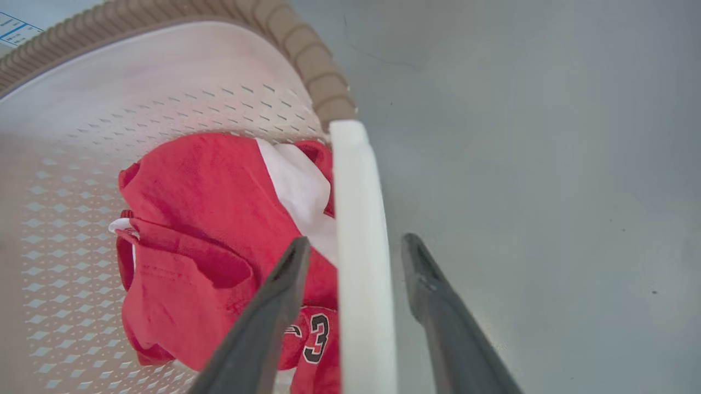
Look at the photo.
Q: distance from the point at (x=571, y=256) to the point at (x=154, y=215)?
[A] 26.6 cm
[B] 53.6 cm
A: [A] 26.6 cm
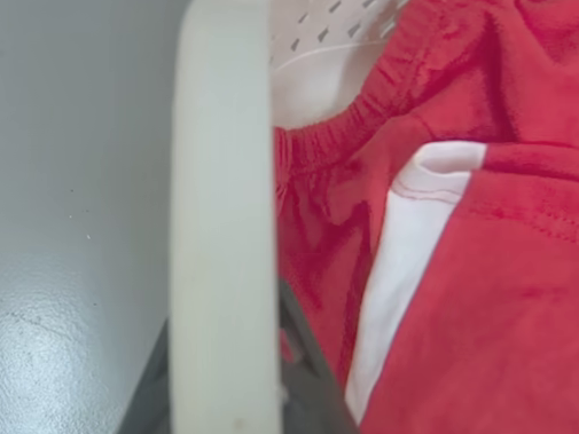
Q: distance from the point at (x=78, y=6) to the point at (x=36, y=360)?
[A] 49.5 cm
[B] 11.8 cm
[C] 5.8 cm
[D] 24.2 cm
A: [D] 24.2 cm
